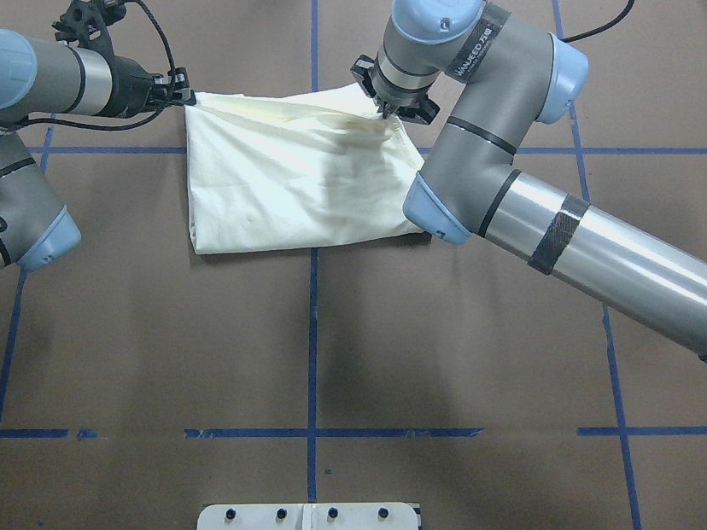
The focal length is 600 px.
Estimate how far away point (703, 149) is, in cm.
90.4
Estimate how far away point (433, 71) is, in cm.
63.5
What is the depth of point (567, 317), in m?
0.816
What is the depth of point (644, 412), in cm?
76.8
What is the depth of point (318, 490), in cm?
73.2
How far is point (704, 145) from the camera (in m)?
0.907
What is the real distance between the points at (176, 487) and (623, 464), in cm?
55.7
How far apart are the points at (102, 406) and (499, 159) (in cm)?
57.4
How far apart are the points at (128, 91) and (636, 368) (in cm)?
73.6
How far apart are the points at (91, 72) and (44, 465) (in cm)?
48.2
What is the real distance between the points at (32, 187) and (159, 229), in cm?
22.2
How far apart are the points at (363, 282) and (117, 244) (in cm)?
35.2
